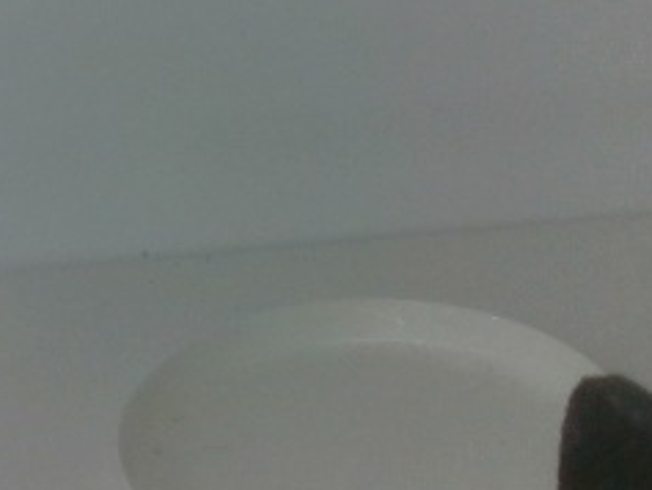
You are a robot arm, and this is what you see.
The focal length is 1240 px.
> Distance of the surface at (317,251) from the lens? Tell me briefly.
It's roughly 66.7 cm from the lens.
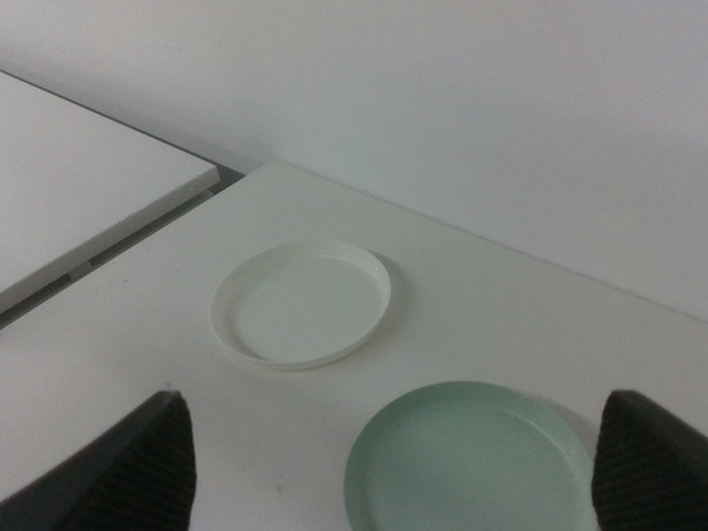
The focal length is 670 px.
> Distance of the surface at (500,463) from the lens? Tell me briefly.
It's roughly 53.1 cm from the lens.
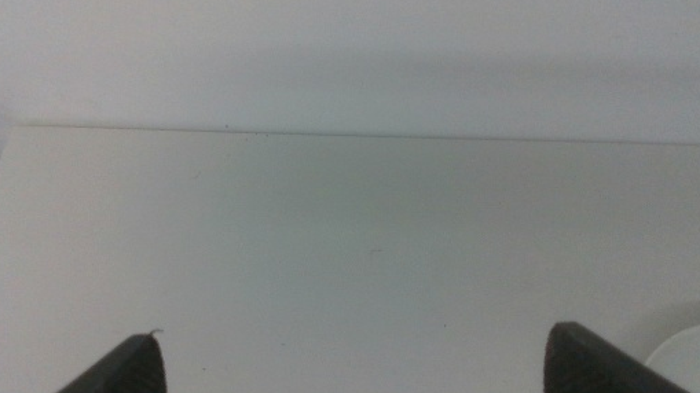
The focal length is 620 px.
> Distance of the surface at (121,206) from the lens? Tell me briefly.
It's roughly 49.9 cm from the lens.
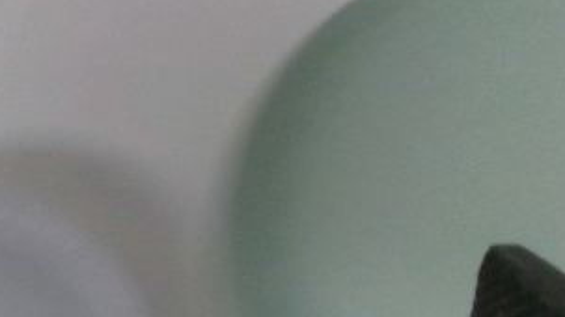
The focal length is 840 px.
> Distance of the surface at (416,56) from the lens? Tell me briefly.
It's roughly 31.2 cm from the lens.
